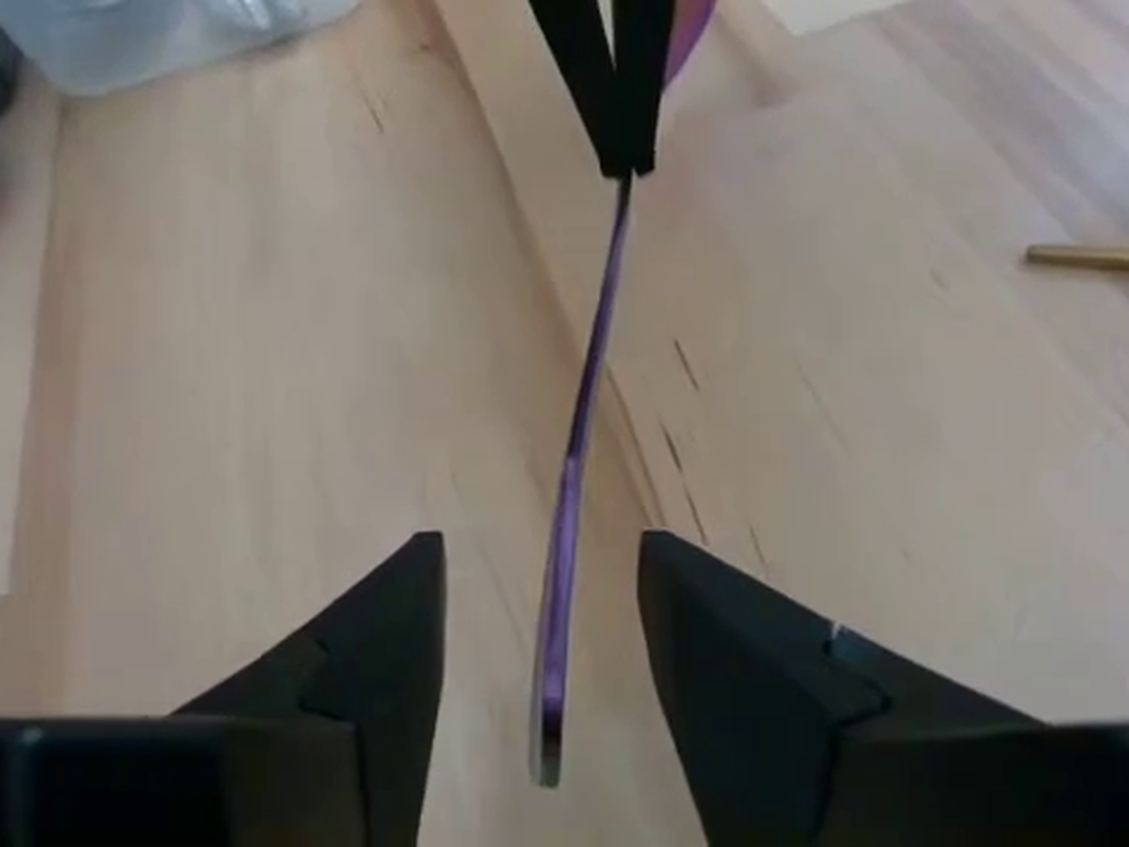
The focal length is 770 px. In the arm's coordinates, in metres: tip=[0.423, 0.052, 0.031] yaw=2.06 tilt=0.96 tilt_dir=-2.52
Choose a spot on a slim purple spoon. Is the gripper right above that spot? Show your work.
Slim purple spoon: pixel (575, 448)
Where the gripper would land: (578, 647)
Error right in the image ≈ 0.002 m
Error up in the image ≈ 0.043 m
Image right, in the arm's axes = (cos(yaw), sin(yaw)) = (cos(2.06), sin(2.06)) = (-0.470, 0.883)
Image up, in the arm's axes = (-sin(yaw), cos(yaw)) = (-0.883, -0.470)
Move = error right · image right + error up · image up = 0.002 · (-0.470, 0.883) + 0.043 · (-0.883, -0.470) = (-0.039, -0.018) m
New position = tip + move = (0.423, 0.052) + (-0.039, -0.018) = (0.384, 0.034) m
Distance to move = √((-0.039)² + (-0.018)²) = 0.043 m
Lined up (within 0.02 m)? 0.043 ≥ 0.02, so no
